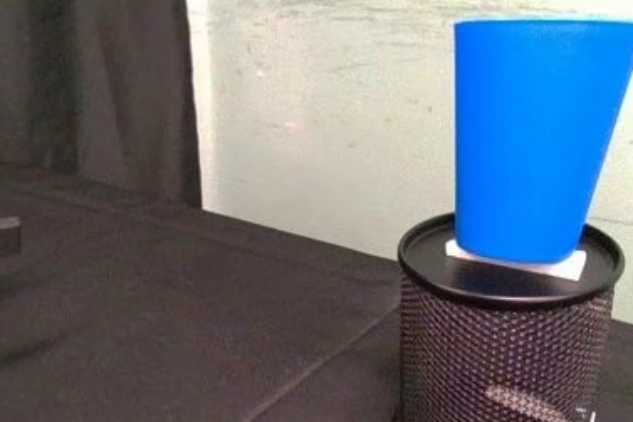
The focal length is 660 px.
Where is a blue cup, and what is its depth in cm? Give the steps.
Pixel: (539, 81)
Endpoints: (549, 19), (549, 263)
Span in the image = 263 - 19 = 244 px
True span ≈ 8.3 cm
Depth = focal length * true span / span in the image = 660 * 8.3 / 244 = 22.5 cm
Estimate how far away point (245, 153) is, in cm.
95.4
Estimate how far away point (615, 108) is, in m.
0.220
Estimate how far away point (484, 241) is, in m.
0.244
